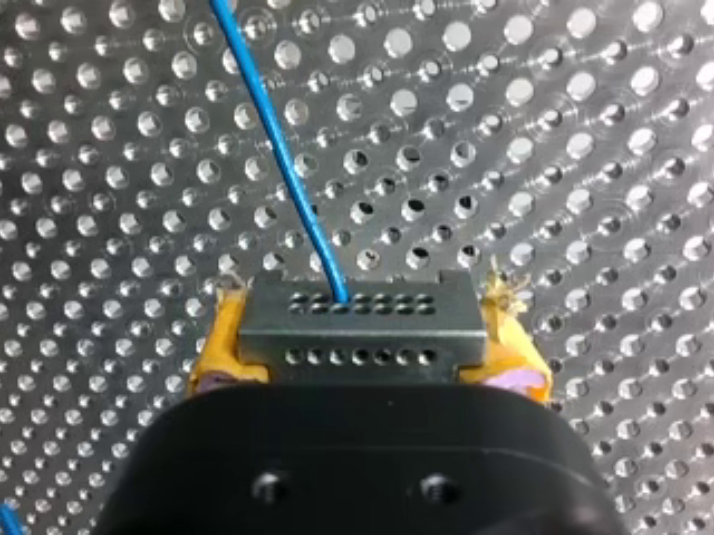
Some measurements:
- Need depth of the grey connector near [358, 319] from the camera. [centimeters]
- approx. 11.8 cm
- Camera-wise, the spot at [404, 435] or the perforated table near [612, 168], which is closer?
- the spot at [404, 435]
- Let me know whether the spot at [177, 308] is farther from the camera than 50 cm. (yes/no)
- no
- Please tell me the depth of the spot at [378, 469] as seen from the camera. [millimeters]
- approx. 76 mm
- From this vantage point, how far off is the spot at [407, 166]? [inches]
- approx. 9.9 in
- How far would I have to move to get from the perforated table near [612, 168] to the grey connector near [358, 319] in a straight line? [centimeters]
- approx. 15.6 cm
